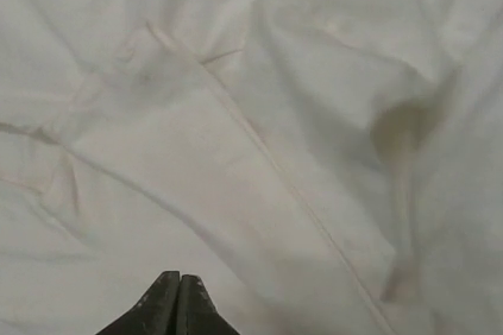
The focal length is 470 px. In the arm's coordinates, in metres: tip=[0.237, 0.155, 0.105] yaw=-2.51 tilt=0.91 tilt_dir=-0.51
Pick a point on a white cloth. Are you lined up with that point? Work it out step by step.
White cloth: at (60, 122)
Going straight down, the gripper lands at: (273, 257)
Offset right in the image ≈ -0.132 m
Offset up in the image ≈ 0.072 m
Image right, in the arm's axes = (cos(yaw), sin(yaw)) = (cos(-2.51), sin(-2.51)) = (-0.807, -0.590)
Image up, in the arm's axes = (-sin(yaw), cos(yaw)) = (0.590, -0.807)
Move = offset right · image right + offset up · image up = -0.132 · (-0.807, -0.590) + 0.072 · (0.590, -0.807) = (0.149, 0.020) m
New position = tip + move = (0.237, 0.155) + (0.149, 0.020) = (0.386, 0.175) m
Distance to move = √(0.149² + 0.020²) = 0.150 m
Lined up (within 0.02 m)? 0.150 ≥ 0.02, so no
